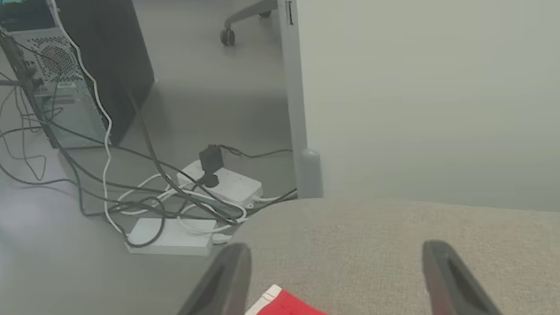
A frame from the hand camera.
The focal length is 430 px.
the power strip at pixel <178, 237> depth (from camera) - 1046 millimetres
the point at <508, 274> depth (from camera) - 372 millimetres
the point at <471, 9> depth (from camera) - 625 millimetres
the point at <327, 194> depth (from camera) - 890 millimetres
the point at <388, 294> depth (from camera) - 375 millimetres
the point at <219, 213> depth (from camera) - 1095 millimetres
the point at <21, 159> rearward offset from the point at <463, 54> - 852 millimetres
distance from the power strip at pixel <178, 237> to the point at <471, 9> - 774 millimetres
